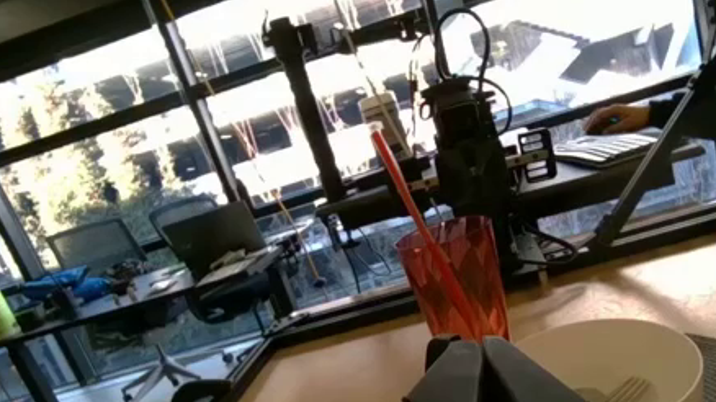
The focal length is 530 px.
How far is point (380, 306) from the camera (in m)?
0.839
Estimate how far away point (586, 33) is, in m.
3.048
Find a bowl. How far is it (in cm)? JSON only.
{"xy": [595, 352], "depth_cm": 43.5}
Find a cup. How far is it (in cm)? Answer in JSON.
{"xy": [465, 237], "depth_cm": 50.4}
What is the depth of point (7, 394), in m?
3.071
